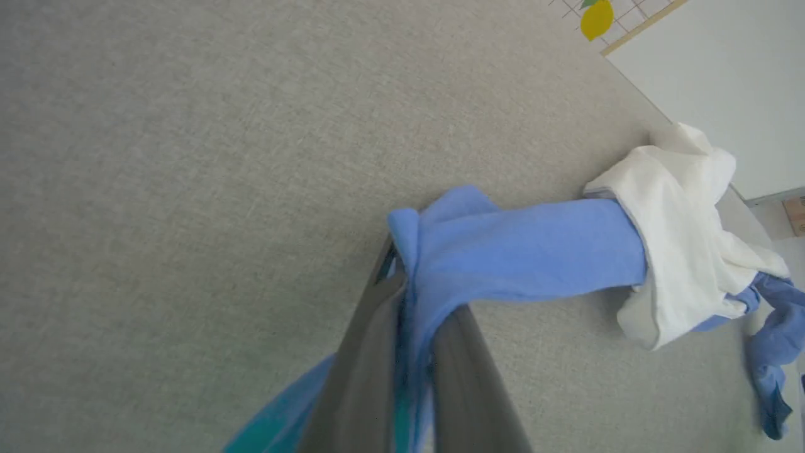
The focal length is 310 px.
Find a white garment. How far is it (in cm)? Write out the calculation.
Position in the image: (666, 183)
Edge pixels: (633, 150), (712, 314)
Apparent size = sqrt((712 - 633)**2 + (314 - 150)**2) = 182 px
Actual size ~ 13.8 cm
Distance from the camera = focal length * actual size / apparent size = 310 * 13.8 / 182 = 23.5 cm
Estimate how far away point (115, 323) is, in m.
0.117
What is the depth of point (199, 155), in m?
0.137
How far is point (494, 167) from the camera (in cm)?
20.8
